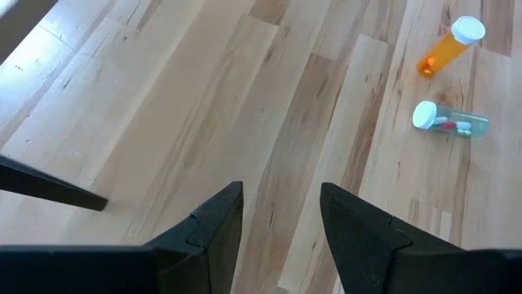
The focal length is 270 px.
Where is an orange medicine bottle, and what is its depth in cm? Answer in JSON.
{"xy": [466, 33], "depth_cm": 23.2}
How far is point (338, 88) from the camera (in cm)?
27.5
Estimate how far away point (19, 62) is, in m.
0.259
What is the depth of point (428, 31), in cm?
30.9
